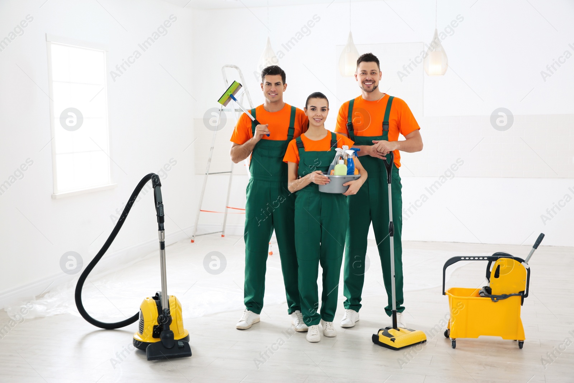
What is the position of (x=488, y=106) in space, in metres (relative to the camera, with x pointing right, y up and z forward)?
(2.21, 0.93, 5.76)

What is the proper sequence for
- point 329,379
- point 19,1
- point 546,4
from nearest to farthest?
point 329,379
point 19,1
point 546,4

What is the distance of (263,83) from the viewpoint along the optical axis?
3172 mm

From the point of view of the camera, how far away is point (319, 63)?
6.12 meters

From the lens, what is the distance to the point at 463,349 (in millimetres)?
3020

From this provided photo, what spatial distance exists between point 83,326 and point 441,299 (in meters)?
2.56

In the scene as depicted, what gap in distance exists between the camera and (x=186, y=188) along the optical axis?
6363mm

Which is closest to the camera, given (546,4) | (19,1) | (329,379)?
(329,379)

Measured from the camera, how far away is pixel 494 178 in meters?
5.81

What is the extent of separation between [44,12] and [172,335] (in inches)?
110

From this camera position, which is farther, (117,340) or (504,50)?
(504,50)

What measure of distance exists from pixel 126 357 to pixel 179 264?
214cm

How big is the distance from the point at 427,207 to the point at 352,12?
2387 mm

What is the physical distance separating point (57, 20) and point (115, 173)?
147 cm

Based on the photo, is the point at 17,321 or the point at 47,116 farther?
the point at 47,116

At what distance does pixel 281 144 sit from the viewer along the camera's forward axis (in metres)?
3.21

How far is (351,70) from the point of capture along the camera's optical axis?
485cm

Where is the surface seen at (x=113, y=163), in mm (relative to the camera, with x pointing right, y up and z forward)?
(-1665, 272, 5035)

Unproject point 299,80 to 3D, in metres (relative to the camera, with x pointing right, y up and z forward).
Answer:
(0.14, 1.31, 6.19)

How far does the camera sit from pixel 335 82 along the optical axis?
20.0 feet

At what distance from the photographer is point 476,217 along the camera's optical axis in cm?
588

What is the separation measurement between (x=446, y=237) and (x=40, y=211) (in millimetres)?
4215

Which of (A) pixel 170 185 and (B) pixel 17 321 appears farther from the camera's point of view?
(A) pixel 170 185
